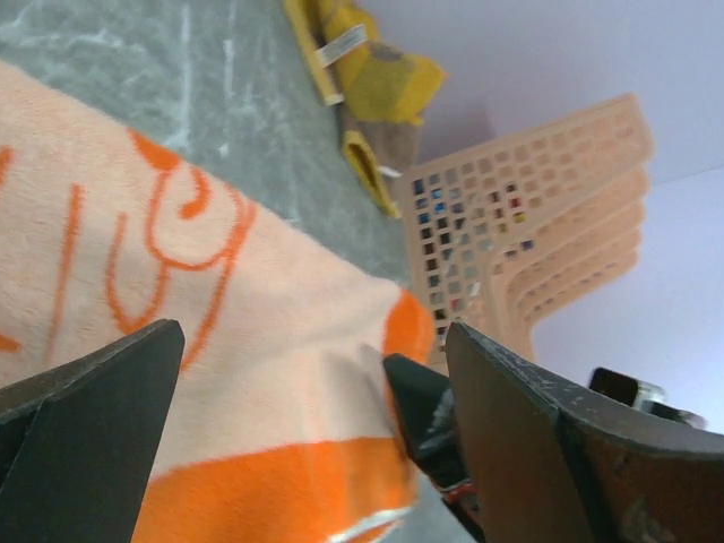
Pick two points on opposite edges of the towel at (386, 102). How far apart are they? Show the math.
True size ~ 9.2 cm
Edge pixels: (340, 111), (433, 95)
Size in the image = sqrt((433 - 340)**2 + (111 - 95)**2) = 94 px
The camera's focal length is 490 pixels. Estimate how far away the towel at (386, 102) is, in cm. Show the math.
Depth = focal length * true size / size in the image = 490 * 9.2 / 94 = 48.0 cm
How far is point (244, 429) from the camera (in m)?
0.216
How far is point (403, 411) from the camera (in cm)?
31.8
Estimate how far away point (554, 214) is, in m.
0.519
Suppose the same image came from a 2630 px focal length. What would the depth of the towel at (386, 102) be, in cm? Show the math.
Depth = focal length * true size / size in the image = 2630 * 9.2 / 94 = 257.4 cm
